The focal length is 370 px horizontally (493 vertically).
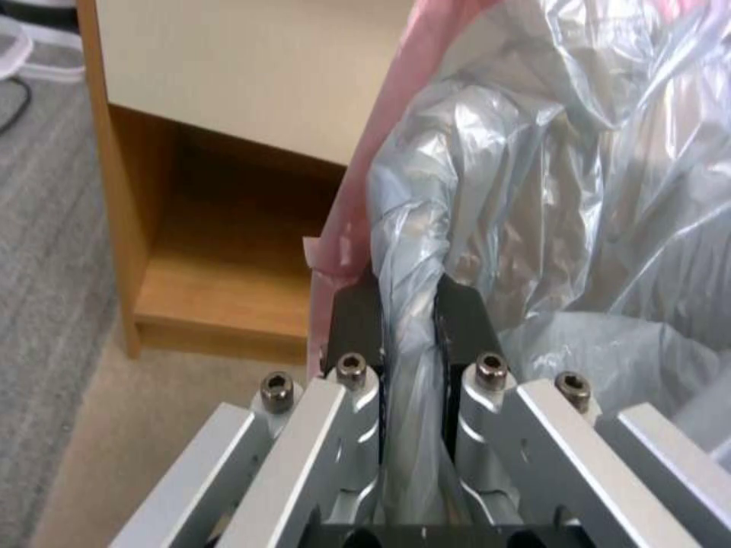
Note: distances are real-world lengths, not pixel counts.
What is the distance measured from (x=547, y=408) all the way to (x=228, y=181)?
0.63 meters

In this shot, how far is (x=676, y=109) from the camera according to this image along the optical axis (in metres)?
0.15

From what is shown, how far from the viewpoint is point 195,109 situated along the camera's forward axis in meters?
0.32

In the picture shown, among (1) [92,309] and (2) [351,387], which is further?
(1) [92,309]

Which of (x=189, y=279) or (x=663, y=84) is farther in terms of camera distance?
(x=189, y=279)

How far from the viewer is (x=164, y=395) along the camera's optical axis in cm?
46.5

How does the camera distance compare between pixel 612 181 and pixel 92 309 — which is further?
pixel 92 309

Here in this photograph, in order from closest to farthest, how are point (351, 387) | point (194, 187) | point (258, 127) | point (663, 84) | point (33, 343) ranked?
point (351, 387)
point (663, 84)
point (258, 127)
point (33, 343)
point (194, 187)

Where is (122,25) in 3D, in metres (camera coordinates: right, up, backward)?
(-0.185, 0.142, -0.281)

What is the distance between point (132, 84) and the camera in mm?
305

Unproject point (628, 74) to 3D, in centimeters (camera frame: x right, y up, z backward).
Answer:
(10.4, 5.9, -14.6)

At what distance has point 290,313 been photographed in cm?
51.9

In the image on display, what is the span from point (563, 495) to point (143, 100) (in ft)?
1.19

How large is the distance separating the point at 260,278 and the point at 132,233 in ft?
0.55

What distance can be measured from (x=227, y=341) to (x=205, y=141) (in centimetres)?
29.9

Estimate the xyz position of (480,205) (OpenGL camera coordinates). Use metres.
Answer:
(0.043, 0.020, -0.141)

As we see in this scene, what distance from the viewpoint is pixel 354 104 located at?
0.34 m

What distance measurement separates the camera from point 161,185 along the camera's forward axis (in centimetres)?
50.4

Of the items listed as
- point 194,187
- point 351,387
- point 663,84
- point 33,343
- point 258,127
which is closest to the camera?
point 351,387

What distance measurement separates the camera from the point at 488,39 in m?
0.14

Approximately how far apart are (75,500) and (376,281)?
0.43m

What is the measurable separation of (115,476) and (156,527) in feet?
1.42

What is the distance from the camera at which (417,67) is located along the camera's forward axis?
0.456ft
